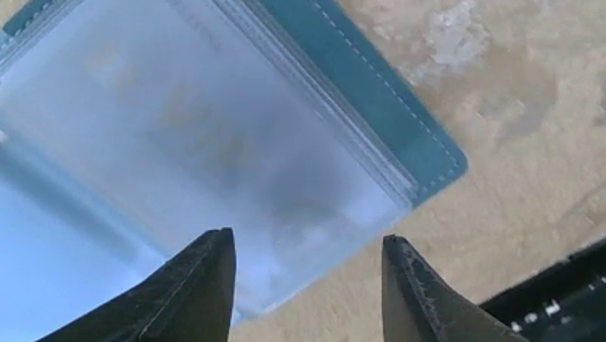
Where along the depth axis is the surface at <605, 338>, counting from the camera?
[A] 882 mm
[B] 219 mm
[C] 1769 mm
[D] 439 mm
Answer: B
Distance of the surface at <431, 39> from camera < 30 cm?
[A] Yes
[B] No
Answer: A
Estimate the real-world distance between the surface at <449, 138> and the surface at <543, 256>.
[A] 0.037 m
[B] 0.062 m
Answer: B
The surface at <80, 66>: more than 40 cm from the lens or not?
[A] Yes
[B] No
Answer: B
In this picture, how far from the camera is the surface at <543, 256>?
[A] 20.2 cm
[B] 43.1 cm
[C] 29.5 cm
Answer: A
